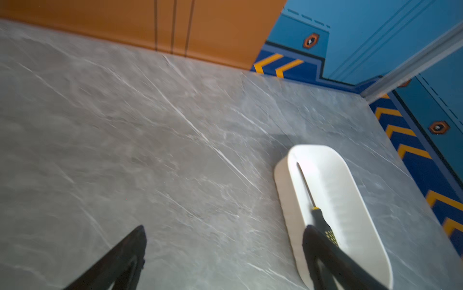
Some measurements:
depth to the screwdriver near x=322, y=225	33.0 cm
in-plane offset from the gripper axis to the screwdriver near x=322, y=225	19.6 cm right / 20.0 cm down
